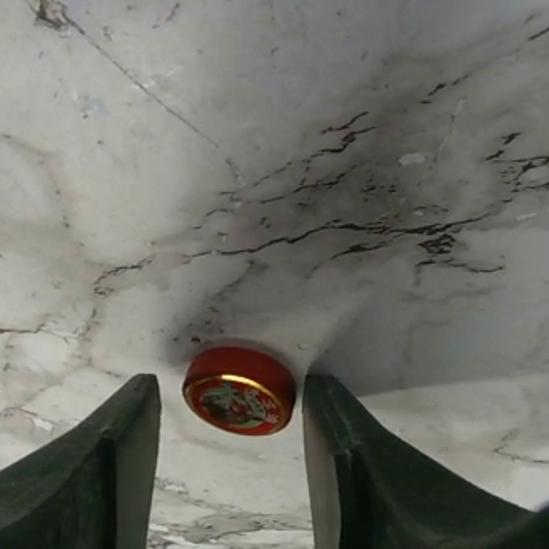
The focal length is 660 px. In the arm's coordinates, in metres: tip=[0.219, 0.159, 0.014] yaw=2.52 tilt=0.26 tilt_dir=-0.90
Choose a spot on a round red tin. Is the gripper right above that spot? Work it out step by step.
Round red tin: at (239, 392)
Going straight down, the gripper lands at: (231, 385)
Error right in the image ≈ 0.003 m
Error up in the image ≈ 0.002 m
Image right, in the arm's axes = (cos(yaw), sin(yaw)) = (cos(2.52), sin(2.52)) = (-0.813, 0.582)
Image up, in the arm's axes = (-sin(yaw), cos(yaw)) = (-0.582, -0.813)
Move = error right * image right + error up * image up = 0.003 * (-0.813, 0.582) + 0.002 * (-0.582, -0.813) = (-0.004, 0.000) m
Goal = tip + move = (0.219, 0.159) + (-0.004, 0.000) = (0.215, 0.159) m
Distance to move = sqrt((-0.004)^2 + 0.000^2) = 0.004 m
Lined up (within 0.02 m)? 0.004 < 0.02, so yes
